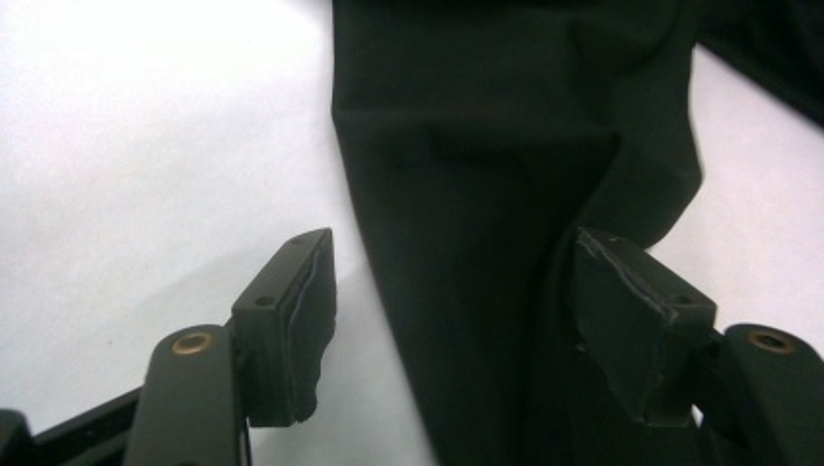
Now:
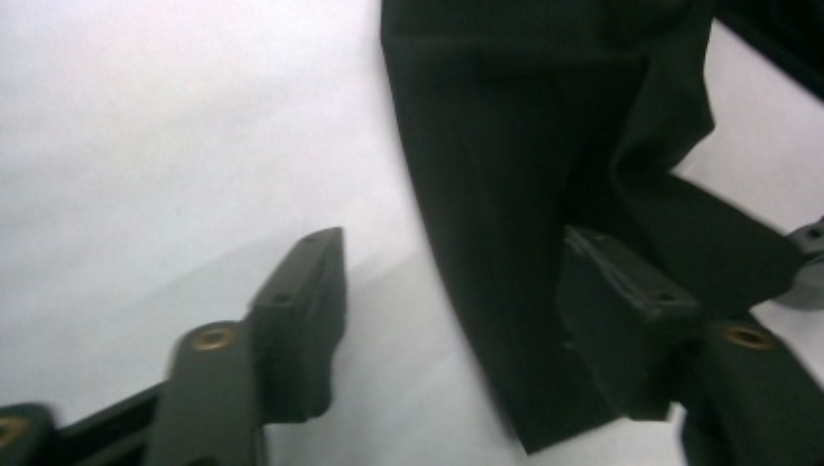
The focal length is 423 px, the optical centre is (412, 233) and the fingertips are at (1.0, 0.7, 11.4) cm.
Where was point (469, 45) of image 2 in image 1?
[422, 120]
